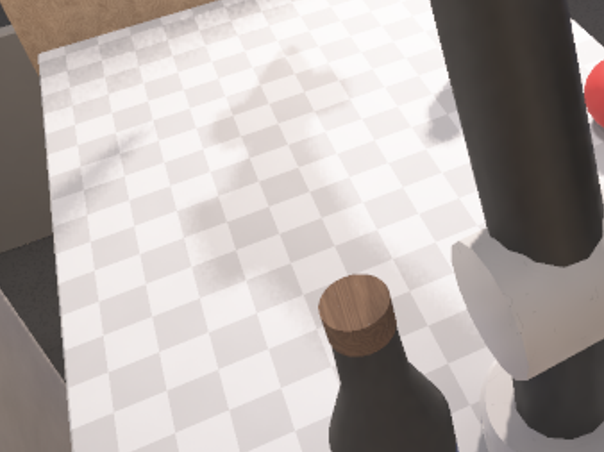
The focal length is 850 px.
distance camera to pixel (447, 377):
0.594 meters
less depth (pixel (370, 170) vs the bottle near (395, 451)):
the bottle near (395, 451)
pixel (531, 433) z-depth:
0.510 meters
